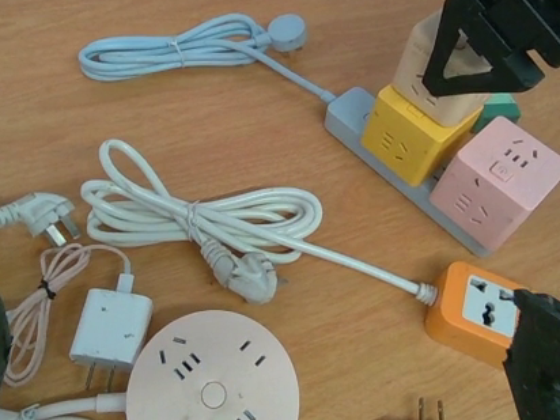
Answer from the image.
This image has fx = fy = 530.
Prompt: The pink socket cube near (504, 170) needs to end up where the beige cube plug near (447, 110) is; how far left/right, up/down and forward/back should it go by the camera's axes? Give it in cm.
Response: Left by 3.5 cm, up by 4.0 cm, forward by 0.8 cm.

Prompt: Taking the yellow cube near (401, 136) as the fixed target, in which direction, right or left, must the pink socket cube near (504, 170) travel within the frame?
Response: Left.

Prompt: Does the pink socket cube near (504, 170) have a width smaller than 10 cm? Answer yes or no.
Response: Yes.

